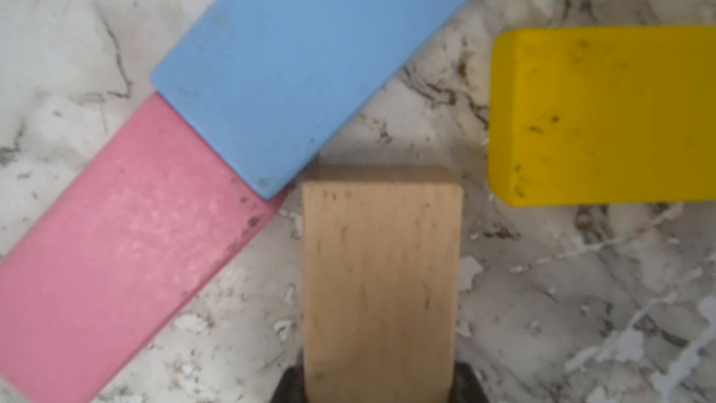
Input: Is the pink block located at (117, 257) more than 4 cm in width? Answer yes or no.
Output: no
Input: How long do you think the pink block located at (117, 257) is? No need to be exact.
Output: I make the pink block located at (117, 257) about 6 cm.
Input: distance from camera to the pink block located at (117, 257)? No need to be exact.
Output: I'd estimate 8 cm.
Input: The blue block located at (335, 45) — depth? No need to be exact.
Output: Its depth is about 7 cm.
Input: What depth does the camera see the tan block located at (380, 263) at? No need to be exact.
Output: Roughly 8 cm from the viewpoint.
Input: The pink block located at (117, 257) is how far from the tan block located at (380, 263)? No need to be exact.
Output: Approximately 5 cm.
